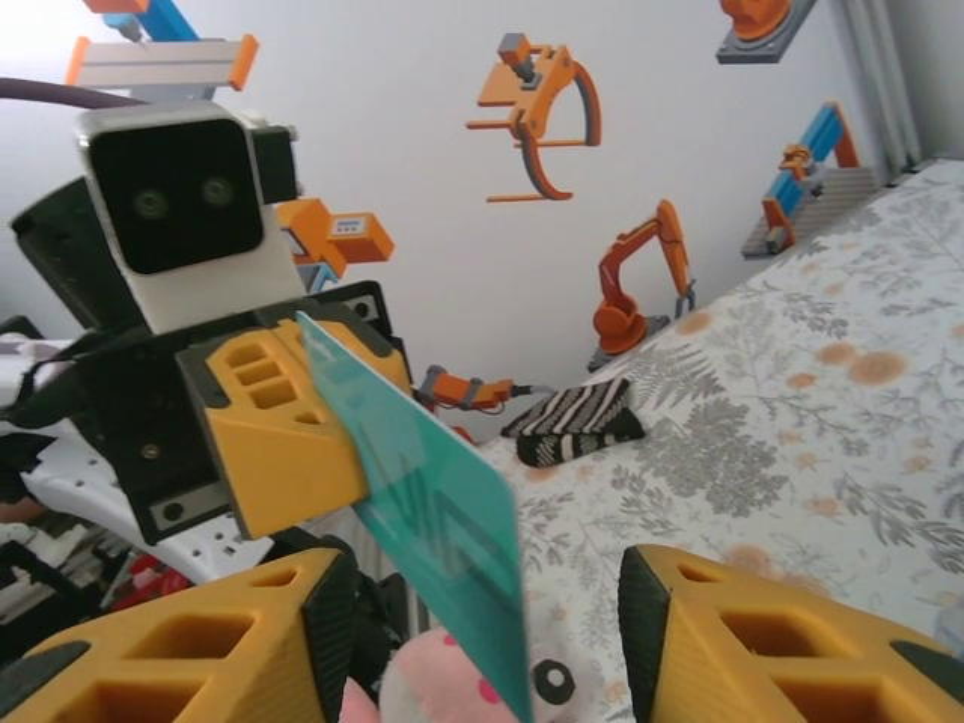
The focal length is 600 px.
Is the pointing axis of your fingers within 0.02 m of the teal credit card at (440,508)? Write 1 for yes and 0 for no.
1
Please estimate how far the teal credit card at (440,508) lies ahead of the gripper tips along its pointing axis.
1 cm.
